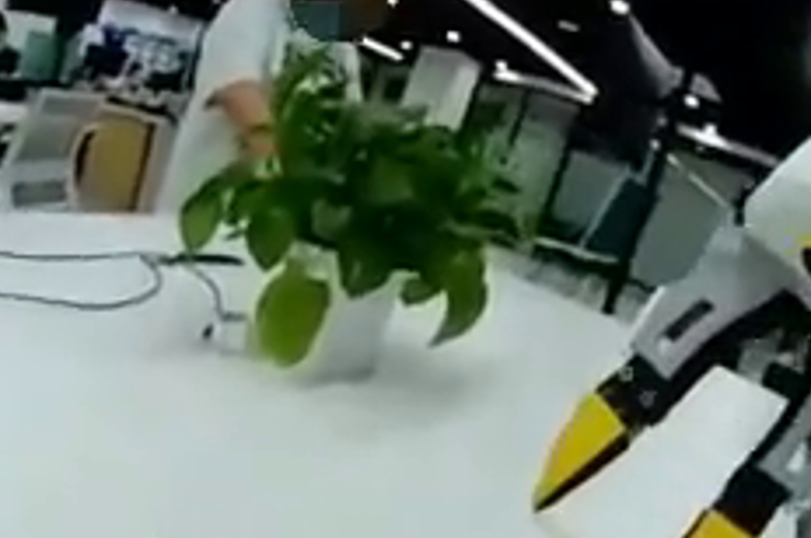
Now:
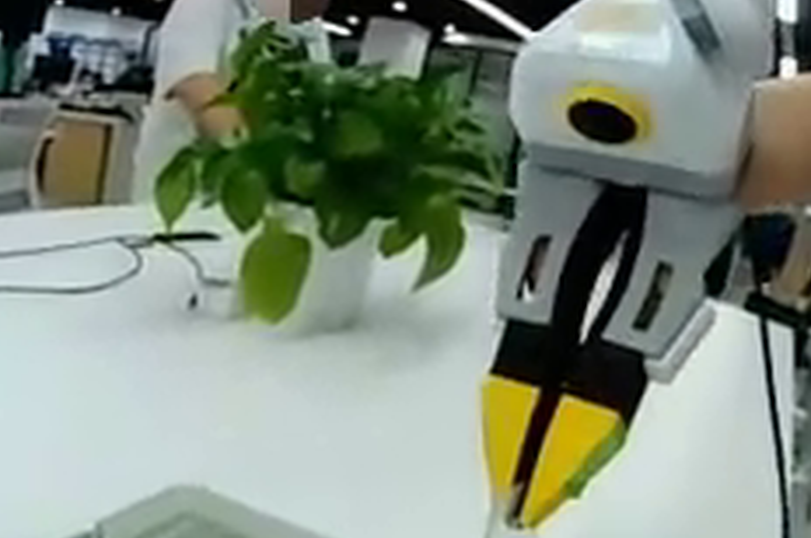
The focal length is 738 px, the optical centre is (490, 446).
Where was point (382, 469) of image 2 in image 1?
out of view
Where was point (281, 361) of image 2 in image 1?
[288, 407]
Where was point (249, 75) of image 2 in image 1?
[289, 104]
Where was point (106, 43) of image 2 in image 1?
[160, 40]
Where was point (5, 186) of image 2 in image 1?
[41, 176]
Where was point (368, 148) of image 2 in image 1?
[399, 198]
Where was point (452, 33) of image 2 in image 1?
[503, 69]
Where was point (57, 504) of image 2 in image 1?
out of view
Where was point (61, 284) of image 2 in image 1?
[77, 297]
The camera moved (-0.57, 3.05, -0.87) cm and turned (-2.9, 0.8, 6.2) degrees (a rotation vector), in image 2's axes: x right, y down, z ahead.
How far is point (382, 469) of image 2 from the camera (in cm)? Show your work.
In image 1: out of view, so can't triangulate
Depth by eye: about 49.6 cm
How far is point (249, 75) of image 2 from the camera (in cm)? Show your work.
In image 1: (289, 104)
Lens distortion: too large to triangulate
Depth by eye: about 65.3 cm
